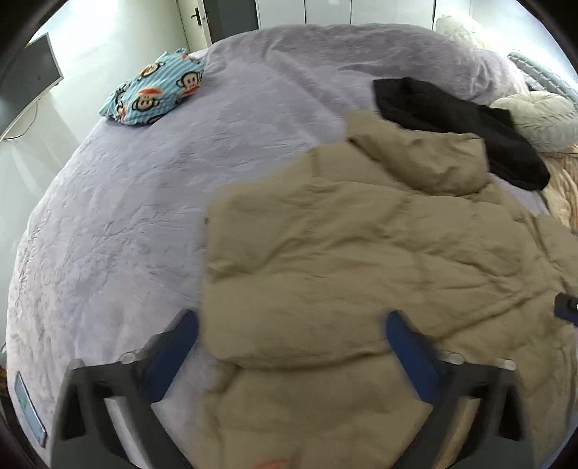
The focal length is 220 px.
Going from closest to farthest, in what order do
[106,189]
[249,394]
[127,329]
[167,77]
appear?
[249,394] < [127,329] < [106,189] < [167,77]

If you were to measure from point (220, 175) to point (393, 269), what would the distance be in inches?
10.00

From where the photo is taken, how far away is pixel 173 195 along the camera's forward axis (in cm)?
27.9

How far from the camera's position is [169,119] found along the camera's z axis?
41.4 centimetres

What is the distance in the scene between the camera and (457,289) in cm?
16.3

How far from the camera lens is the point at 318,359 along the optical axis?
153mm

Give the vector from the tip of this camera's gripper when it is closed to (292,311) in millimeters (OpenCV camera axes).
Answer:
(1, 14, 36)

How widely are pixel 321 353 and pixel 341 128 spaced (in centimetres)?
35.1

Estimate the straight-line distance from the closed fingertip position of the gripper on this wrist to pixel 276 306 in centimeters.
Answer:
4.2

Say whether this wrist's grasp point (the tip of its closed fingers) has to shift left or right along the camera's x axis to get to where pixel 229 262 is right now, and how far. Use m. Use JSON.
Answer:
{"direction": "left", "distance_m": 0.055}

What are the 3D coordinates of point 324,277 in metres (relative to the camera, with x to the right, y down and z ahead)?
(0.026, 0.025, 0.180)

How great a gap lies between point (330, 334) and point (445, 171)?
255 mm

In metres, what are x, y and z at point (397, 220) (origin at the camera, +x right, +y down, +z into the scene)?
(0.106, -0.027, 0.207)

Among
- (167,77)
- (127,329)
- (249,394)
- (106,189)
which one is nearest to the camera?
(249,394)

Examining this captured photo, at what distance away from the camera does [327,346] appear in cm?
15.5

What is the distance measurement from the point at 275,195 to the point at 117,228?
0.802 feet

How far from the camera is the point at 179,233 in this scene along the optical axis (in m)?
0.246

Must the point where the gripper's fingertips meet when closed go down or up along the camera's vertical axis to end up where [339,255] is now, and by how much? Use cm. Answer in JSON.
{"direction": "up", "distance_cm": 2.8}

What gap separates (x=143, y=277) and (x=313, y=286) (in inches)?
7.60

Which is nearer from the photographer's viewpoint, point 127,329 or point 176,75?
point 127,329

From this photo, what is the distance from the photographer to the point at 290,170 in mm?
254

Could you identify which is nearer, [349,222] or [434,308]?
[434,308]

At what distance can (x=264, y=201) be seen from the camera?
20.9cm

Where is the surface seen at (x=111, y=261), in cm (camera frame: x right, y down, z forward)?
(-24.1, 1.9, 22.9)

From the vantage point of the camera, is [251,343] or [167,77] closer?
[251,343]

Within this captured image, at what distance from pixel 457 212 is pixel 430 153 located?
0.306 feet

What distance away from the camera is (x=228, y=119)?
0.376 m
